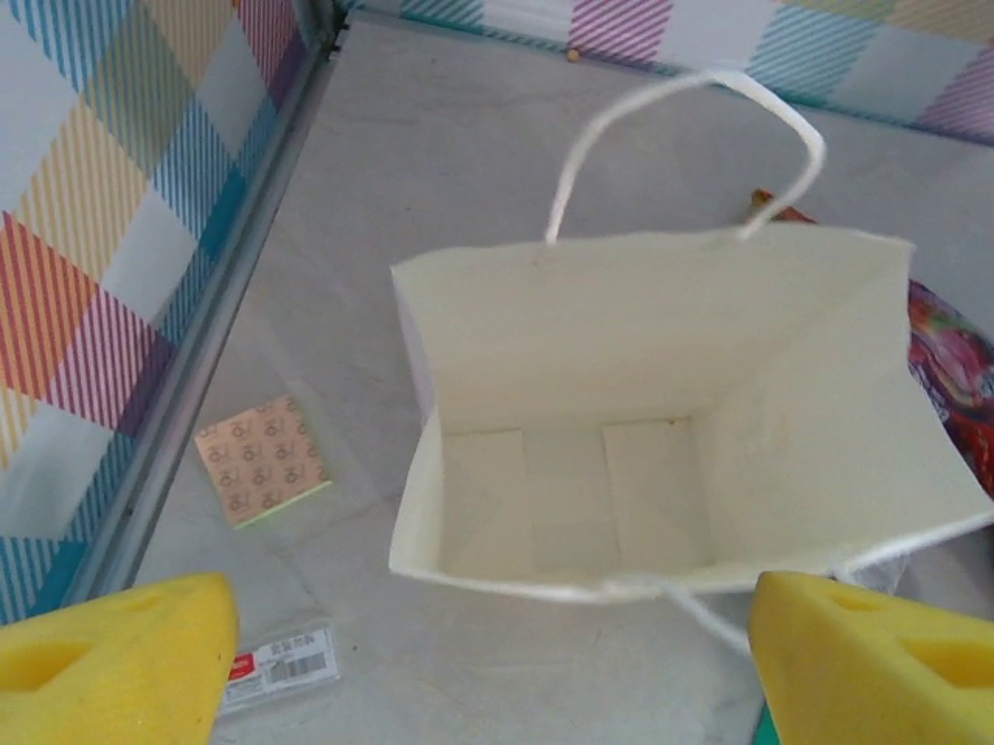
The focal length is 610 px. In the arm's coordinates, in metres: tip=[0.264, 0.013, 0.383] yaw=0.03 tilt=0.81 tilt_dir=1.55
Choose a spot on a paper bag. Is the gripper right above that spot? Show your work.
Paper bag: pixel (653, 311)
Spot straight below the gripper: (463, 603)
Error right in the image ≈ 0.086 m
Error up in the image ≈ 0.130 m
Image right, in the arm's axes = (cos(yaw), sin(yaw)) = (cos(0.03), sin(0.03)) = (1.000, 0.030)
Image up, in the arm's axes = (-sin(yaw), cos(yaw)) = (-0.030, 1.000)
Move = error right · image right + error up · image up = 0.086 · (1.000, 0.030) + 0.130 · (-0.030, 1.000) = (0.082, 0.133) m
New position = tip + move = (0.264, 0.013) + (0.082, 0.133) = (0.346, 0.146) m
Distance to move = √(0.082² + 0.133²) = 0.156 m
Lined up (within 0.02 m)? 0.156 ≥ 0.02, so no
